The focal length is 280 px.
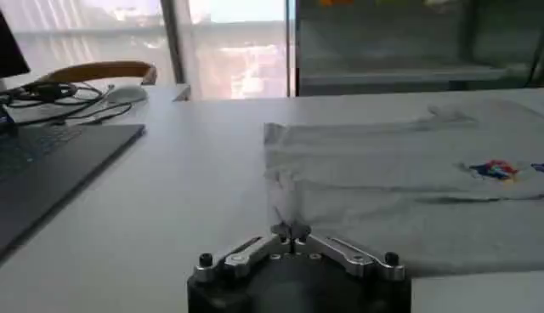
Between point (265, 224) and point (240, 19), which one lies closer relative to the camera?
point (265, 224)

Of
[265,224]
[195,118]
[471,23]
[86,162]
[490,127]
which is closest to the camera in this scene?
[265,224]

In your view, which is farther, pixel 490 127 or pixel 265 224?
pixel 490 127

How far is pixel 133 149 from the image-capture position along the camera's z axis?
469mm

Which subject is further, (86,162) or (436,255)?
(86,162)

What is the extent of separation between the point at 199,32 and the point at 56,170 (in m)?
1.563

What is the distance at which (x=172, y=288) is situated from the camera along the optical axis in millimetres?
222

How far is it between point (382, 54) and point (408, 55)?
141mm

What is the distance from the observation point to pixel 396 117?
1.833ft

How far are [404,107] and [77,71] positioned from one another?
171.3 centimetres

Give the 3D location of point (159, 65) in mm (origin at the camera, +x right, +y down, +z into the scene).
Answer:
(-741, -619, 1821)

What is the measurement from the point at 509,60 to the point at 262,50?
49.38 inches

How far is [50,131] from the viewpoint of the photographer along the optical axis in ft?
1.701

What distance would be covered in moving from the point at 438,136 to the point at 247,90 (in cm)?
153.2

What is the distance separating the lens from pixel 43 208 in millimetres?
308

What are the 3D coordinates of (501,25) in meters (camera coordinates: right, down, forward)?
(1.058, -0.622, 1.293)

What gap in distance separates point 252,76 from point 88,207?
1.617 metres

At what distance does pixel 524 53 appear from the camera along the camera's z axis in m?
1.162

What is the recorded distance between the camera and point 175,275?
23.4cm

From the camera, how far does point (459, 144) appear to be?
43.6cm

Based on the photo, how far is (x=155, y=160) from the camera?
1.406ft

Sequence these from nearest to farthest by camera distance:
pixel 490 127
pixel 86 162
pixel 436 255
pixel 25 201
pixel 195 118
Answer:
pixel 436 255
pixel 25 201
pixel 86 162
pixel 490 127
pixel 195 118

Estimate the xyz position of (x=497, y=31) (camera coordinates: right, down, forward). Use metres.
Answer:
(1.059, -0.607, 1.312)
